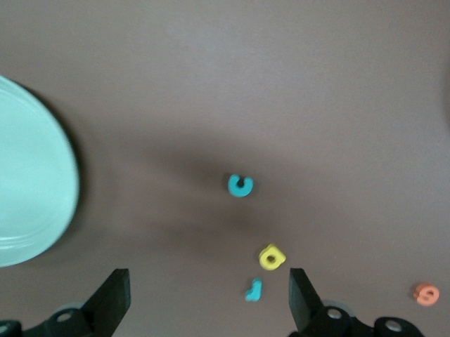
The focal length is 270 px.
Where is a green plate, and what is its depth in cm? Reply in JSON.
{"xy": [39, 182], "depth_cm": 28.0}
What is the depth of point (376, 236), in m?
0.31
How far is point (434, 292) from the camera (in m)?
0.32
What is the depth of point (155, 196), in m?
0.29
